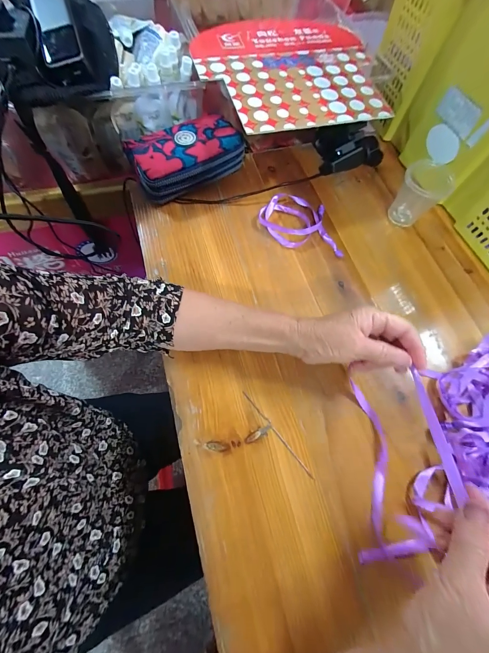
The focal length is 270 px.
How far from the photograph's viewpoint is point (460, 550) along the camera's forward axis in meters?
0.21

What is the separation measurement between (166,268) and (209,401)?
0.21 metres

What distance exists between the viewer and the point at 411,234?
43.9 cm

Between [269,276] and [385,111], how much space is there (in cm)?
29.8

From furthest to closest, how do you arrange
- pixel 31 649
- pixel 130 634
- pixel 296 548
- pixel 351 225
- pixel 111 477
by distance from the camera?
1. pixel 130 634
2. pixel 351 225
3. pixel 111 477
4. pixel 296 548
5. pixel 31 649

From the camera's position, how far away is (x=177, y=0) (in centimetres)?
49.2

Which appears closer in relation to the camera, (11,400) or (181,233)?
(11,400)

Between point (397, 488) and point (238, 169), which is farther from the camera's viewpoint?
point (238, 169)

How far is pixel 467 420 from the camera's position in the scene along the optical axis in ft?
1.07

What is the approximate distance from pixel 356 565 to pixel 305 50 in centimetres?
72.5

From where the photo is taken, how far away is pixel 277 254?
410mm

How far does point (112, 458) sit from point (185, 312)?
0.26m

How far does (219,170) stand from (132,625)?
1.26 metres

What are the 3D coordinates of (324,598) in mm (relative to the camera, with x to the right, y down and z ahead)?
(77, 264, 268)

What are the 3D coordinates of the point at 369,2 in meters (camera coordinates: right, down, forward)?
(0.528, -1.373, 1.113)

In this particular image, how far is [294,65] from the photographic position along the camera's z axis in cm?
42.4

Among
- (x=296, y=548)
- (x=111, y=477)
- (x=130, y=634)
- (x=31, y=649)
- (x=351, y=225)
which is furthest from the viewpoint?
(x=130, y=634)

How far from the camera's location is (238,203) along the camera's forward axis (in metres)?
0.44

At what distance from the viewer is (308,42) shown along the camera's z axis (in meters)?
0.45

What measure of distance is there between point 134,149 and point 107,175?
0.14 metres

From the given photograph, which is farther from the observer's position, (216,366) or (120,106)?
(120,106)

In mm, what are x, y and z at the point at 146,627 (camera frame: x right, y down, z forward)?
(-297, 902, 814)

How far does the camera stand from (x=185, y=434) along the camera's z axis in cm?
31.8
